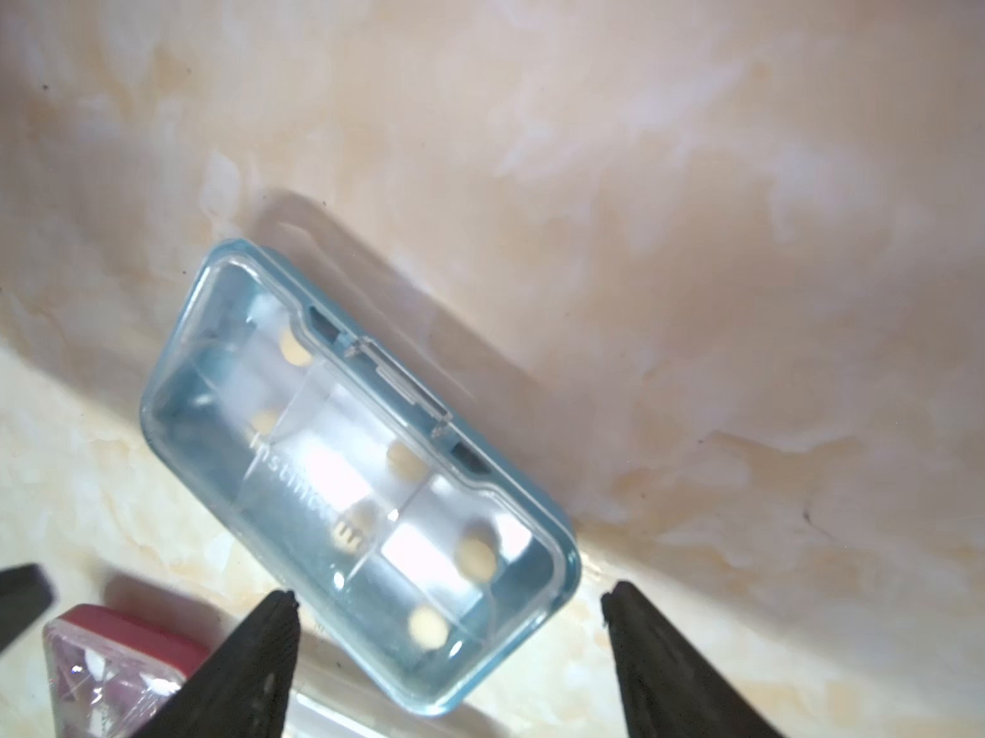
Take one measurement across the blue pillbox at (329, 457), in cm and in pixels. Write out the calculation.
Actual span ~ 12.1 cm
Edges: (181, 309), (518, 646)
Span in pixels = sqrt((518 - 181)**2 + (646 - 309)**2) = 477 px
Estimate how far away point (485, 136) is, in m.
0.105
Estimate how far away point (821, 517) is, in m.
0.098
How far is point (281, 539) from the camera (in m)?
0.125
